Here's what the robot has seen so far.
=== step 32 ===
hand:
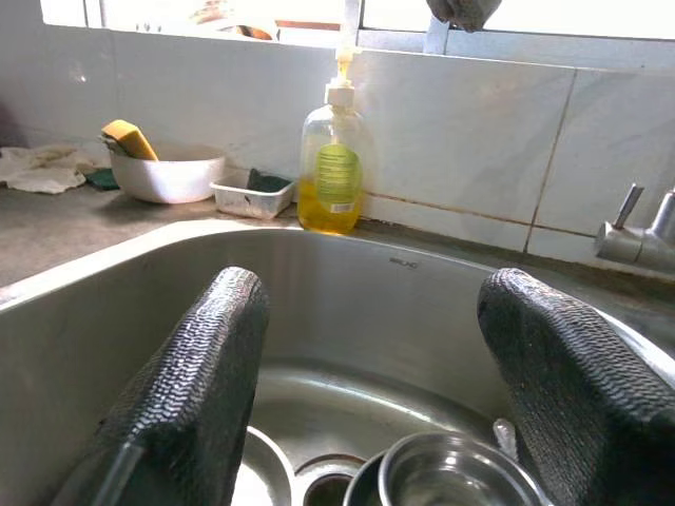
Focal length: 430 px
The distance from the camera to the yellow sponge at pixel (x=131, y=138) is 45cm.
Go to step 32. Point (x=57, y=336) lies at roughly 31cm from the camera.
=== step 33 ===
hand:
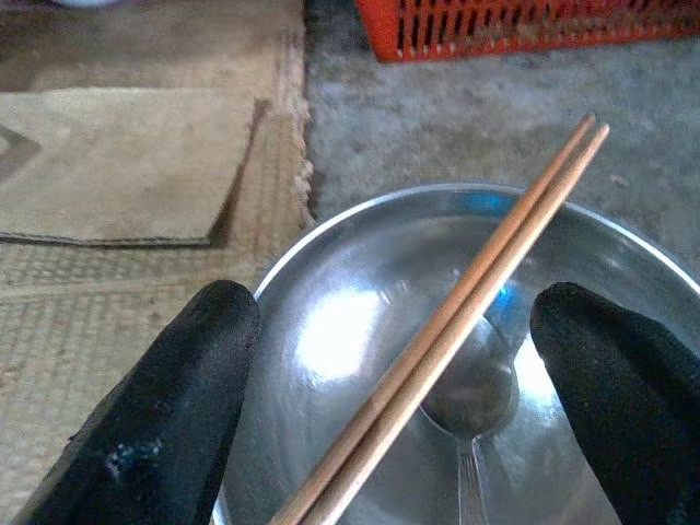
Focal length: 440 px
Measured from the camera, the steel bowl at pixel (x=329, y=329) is 16cm away.
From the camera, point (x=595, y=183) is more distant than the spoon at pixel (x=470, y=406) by 8cm.
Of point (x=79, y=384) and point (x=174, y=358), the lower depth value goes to point (x=174, y=358).
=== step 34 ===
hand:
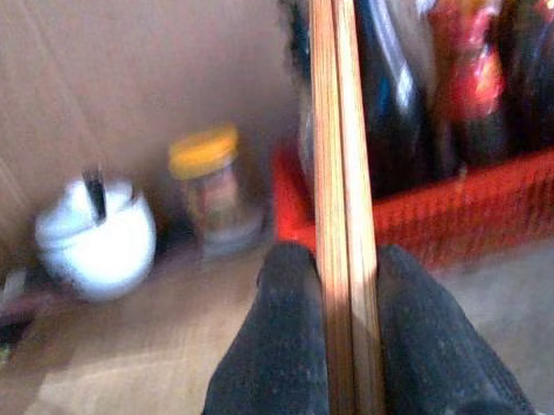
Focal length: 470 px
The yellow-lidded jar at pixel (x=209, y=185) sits 47cm from the camera.
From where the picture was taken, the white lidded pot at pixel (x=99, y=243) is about 47cm away.
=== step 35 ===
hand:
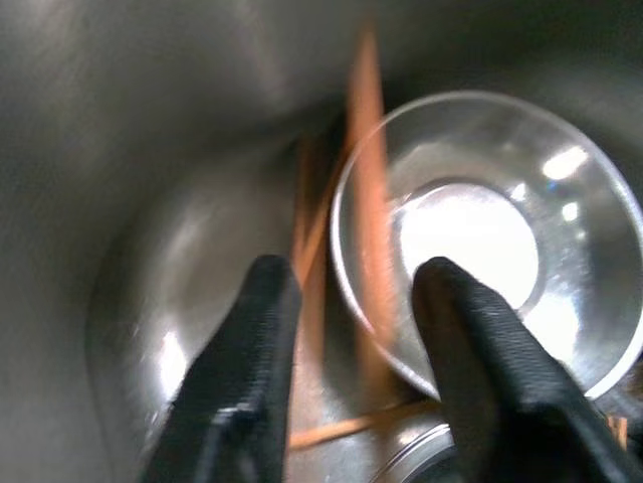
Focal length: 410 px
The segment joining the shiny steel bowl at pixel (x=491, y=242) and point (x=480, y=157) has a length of 5cm.
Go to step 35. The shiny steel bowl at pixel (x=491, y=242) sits 24cm from the camera.
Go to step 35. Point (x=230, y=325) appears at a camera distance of 7cm.
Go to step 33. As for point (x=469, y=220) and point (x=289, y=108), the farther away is point (x=289, y=108).
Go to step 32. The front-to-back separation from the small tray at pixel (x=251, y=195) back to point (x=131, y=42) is 10cm.
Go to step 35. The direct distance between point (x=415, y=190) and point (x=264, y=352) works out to 19cm.
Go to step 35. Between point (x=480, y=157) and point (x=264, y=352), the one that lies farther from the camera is point (x=480, y=157).
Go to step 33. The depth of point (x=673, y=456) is 6cm.
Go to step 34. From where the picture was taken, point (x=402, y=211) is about 34cm away.
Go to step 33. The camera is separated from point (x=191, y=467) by 6cm.
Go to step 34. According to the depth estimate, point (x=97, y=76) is 51cm from the camera.
